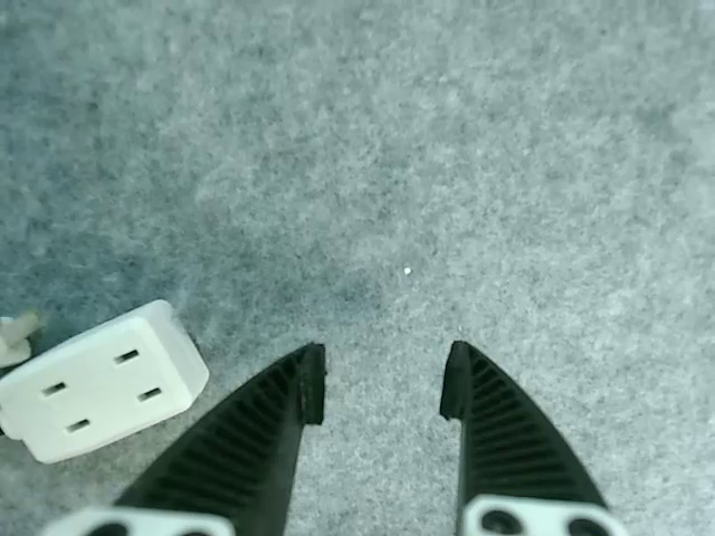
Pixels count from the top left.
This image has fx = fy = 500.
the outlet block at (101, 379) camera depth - 13 cm
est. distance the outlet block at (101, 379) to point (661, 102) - 17 cm
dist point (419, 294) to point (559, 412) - 6 cm
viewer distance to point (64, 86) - 13 cm
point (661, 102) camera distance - 14 cm
